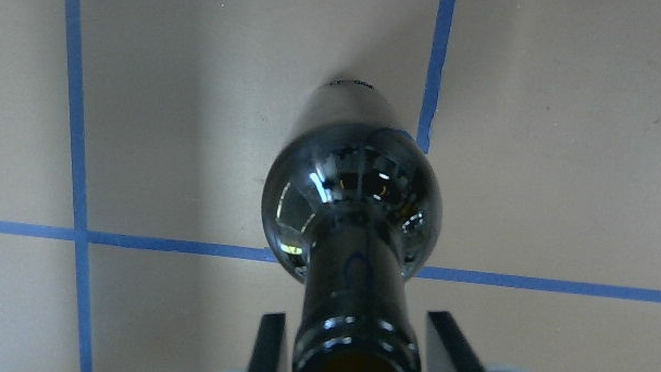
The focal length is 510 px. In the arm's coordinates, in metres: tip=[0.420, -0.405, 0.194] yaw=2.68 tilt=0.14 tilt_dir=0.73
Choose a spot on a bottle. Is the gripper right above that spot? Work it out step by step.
Bottle: pixel (351, 205)
Going straight down, the gripper lands at: (350, 169)
Offset right in the picture ~ 0.000 m
Offset up in the picture ~ 0.034 m, after correcting for the viewing angle (in raw pixels, the point is below the landing spot)
Picture right, in the arm's axes = (cos(yaw), sin(yaw)) = (cos(2.68), sin(2.68)) = (-0.895, 0.445)
Picture up, in the arm's axes = (-sin(yaw), cos(yaw)) = (-0.445, -0.895)
Move = offset right * picture right + offset up * picture up = 0.000 * (-0.895, 0.445) + 0.034 * (-0.445, -0.895) = (-0.015, -0.030) m
New position = tip + move = (0.420, -0.405) + (-0.015, -0.030) = (0.405, -0.435) m
Length of the move = sqrt((-0.015)**2 + (-0.030)**2) = 0.034 m
Lined up (within 0.02 m)? 0.034 >= 0.02, so no
